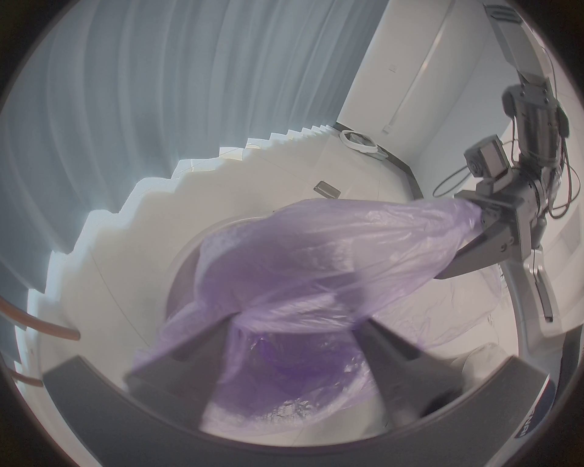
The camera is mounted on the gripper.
Input: What depth does the camera see the spot at pixel (x=396, y=164) at, in metres? Format: JSON
Output: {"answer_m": 1.63}
Input: Find the depth of the spot at pixel (x=205, y=207). (in metres) Format: JSON
Output: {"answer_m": 0.48}
Input: Tell me how far into the scene the spot at pixel (x=400, y=168) sits, measured from the camera. (in metres) Format: JSON
Output: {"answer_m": 1.63}
Input: I'd like the distance from the camera to the spot at pixel (x=155, y=262). (in metres) Format: JSON
Output: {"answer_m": 0.33}
